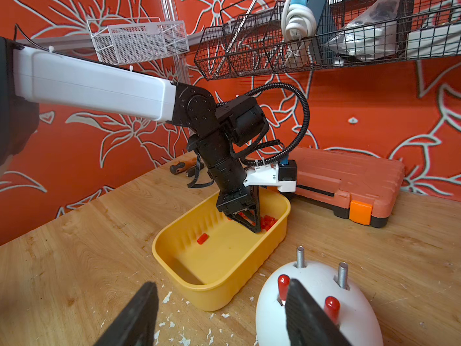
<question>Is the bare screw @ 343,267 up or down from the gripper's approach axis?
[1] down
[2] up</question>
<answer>[1]</answer>
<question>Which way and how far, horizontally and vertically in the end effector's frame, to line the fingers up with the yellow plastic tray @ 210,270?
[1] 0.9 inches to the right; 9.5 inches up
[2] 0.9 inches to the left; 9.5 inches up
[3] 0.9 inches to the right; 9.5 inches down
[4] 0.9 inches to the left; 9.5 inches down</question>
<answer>[4]</answer>
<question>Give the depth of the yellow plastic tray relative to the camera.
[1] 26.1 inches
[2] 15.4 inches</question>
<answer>[2]</answer>
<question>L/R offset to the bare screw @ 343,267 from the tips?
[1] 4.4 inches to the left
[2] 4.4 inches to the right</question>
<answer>[2]</answer>
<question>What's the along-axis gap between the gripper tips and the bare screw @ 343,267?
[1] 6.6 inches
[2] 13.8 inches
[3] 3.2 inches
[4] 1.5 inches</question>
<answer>[3]</answer>
